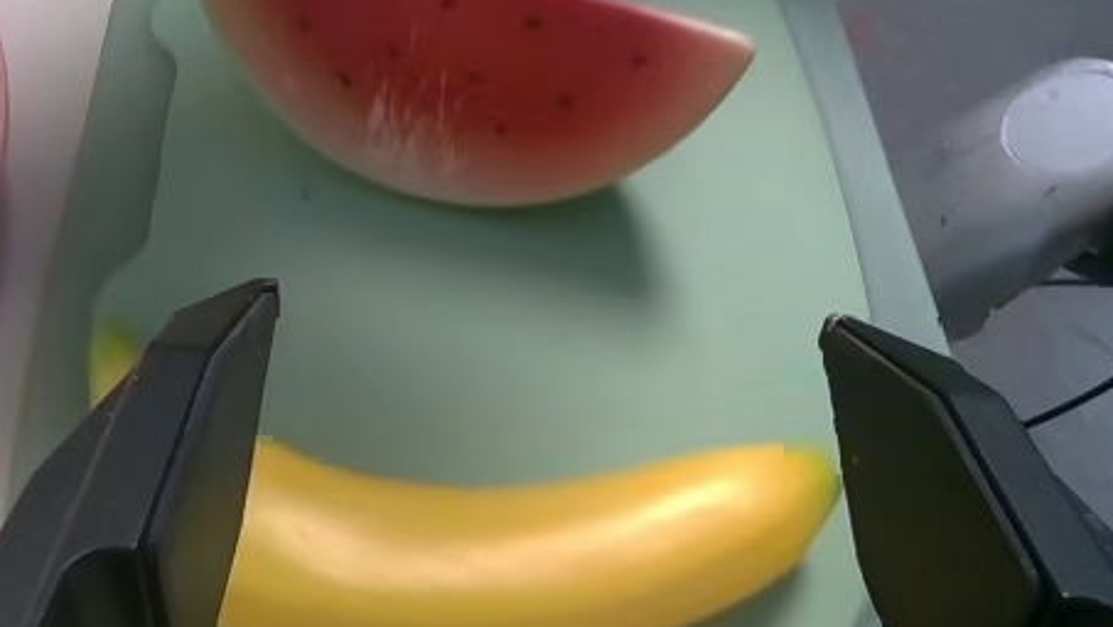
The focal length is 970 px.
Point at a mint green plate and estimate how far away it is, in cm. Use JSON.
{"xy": [625, 325], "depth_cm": 24.5}
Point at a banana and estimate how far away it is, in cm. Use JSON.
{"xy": [367, 574], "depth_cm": 17.9}
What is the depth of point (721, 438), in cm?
23.0
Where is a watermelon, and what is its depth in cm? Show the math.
Pixel: (450, 74)
Edges: (203, 2), (674, 143)
Size in pixels = √((674 - 203)² + (143 - 2)²) = 492 px
Real size ≈ 11.7 cm
Distance = focal length · real size / size in pixels = 970 · 11.7 / 492 = 23.1 cm
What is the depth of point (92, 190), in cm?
25.7
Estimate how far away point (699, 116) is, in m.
0.219
